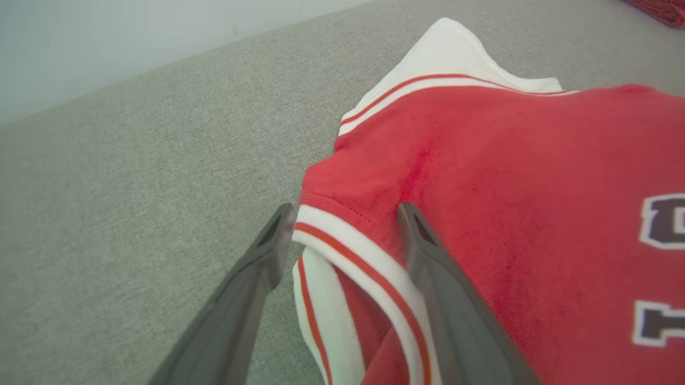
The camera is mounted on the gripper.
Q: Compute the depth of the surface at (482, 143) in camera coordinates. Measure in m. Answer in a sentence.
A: The surface at (482, 143) is at a depth of 0.122 metres.
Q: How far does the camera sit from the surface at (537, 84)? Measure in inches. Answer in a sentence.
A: Relative to the camera, the surface at (537, 84) sits at a depth of 7.5 inches.
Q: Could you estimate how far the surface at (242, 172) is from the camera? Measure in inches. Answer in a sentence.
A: Seen from the camera, the surface at (242, 172) lies at a depth of 6.3 inches.
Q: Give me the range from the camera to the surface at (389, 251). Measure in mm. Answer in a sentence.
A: The distance from the camera to the surface at (389, 251) is 110 millimetres.
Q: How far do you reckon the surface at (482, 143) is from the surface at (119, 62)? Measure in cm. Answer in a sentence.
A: The surface at (482, 143) and the surface at (119, 62) sit about 43.3 centimetres from each other.
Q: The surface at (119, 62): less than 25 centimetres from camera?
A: No
